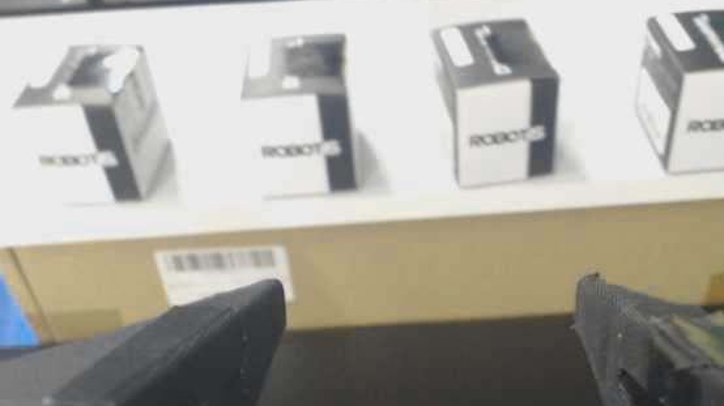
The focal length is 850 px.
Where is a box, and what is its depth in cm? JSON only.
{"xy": [710, 77], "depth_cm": 37.0}
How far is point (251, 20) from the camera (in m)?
0.542
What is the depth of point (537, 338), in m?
0.473
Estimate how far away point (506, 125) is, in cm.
38.2
